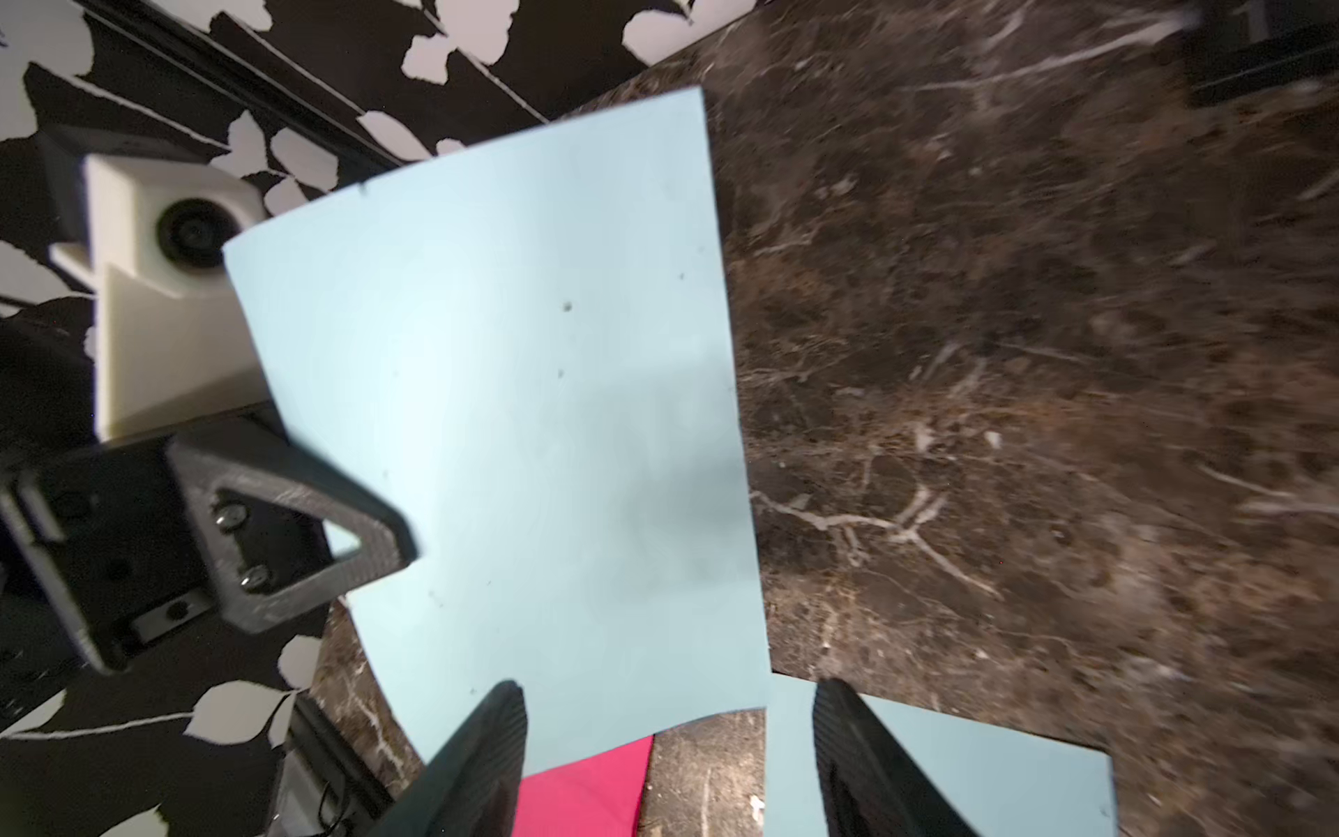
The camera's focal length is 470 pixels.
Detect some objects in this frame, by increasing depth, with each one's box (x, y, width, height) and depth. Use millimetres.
- black object: [156, 199, 83, 70], 131 mm
- black object: [0, 405, 414, 268], 137 mm
- red paper sheet: [512, 737, 140, 100], 326 mm
- black object: [289, 694, 105, 143], 490 mm
- black object: [75, 0, 327, 181], 515 mm

